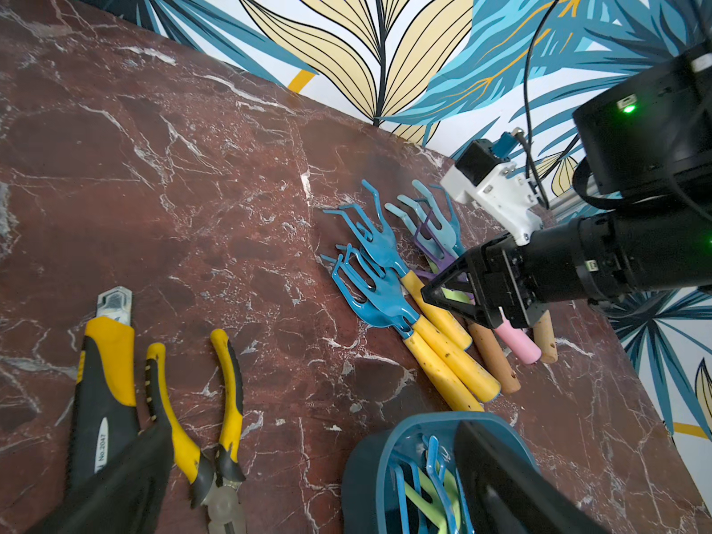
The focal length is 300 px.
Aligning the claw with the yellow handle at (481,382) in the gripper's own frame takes 6.7 inches right and 5.7 inches down.
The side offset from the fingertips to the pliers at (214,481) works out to 2.4 inches left.
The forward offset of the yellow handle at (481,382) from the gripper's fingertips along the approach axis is 6.2 inches.
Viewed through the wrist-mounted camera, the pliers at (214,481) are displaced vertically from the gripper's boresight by 4.3 inches down.
